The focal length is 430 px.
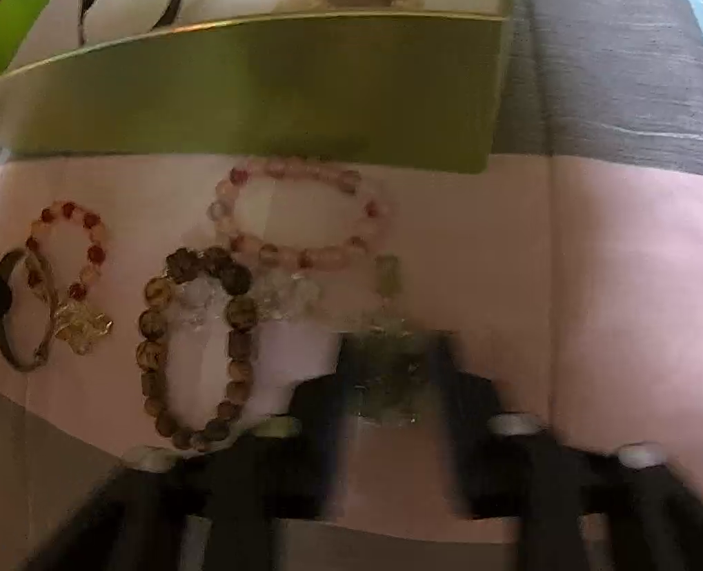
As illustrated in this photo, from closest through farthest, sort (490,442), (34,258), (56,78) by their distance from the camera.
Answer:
(490,442), (56,78), (34,258)

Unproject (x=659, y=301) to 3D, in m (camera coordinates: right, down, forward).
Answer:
(0.102, 0.008, 0.115)

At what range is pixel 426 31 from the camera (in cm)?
7.6

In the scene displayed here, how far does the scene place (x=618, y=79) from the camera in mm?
132

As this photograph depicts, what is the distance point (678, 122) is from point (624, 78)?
0.096 feet

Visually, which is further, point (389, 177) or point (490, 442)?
point (389, 177)

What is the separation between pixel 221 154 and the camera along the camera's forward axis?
0.160m

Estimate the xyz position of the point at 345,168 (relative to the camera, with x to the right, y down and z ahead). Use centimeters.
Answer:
(-0.2, -4.1, 14.7)

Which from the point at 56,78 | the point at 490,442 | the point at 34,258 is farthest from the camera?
the point at 34,258

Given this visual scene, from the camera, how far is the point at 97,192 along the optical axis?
0.172 meters

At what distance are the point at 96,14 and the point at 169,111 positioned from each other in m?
0.191

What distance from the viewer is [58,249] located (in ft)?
0.561

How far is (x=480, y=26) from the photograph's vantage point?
0.231 feet

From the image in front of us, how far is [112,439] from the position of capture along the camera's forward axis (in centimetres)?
14.5

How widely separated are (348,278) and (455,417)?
0.067 meters

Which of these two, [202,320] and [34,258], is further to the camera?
[34,258]

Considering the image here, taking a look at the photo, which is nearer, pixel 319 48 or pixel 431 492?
pixel 319 48

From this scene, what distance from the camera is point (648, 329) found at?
0.114m

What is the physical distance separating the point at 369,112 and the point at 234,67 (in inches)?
1.58

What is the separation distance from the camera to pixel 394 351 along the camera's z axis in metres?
0.126

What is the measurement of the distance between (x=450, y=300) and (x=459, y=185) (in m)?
0.040

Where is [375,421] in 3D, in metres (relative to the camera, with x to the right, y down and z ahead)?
(0.007, 0.042, 0.126)

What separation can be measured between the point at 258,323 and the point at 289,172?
0.055 meters
